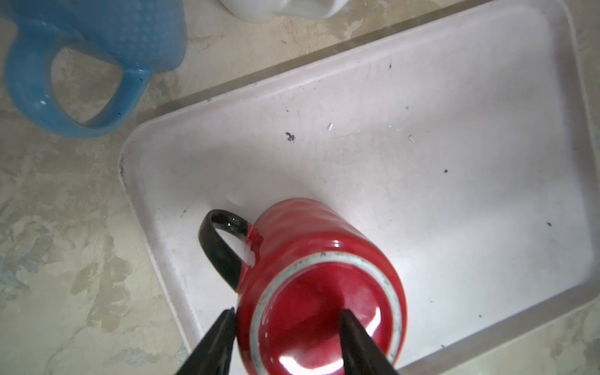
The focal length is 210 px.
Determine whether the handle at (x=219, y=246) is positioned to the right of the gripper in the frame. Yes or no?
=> no
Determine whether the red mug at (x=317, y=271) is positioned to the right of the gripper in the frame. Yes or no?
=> yes
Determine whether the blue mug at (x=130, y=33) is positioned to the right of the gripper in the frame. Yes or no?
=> no
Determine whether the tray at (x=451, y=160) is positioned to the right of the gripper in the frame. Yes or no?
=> yes
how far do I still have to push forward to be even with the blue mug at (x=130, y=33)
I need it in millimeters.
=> The blue mug at (x=130, y=33) is 51 mm ahead.
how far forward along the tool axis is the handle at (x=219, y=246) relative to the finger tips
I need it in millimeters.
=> About 21 mm.
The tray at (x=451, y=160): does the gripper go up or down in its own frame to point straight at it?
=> It's up in the gripper's frame.
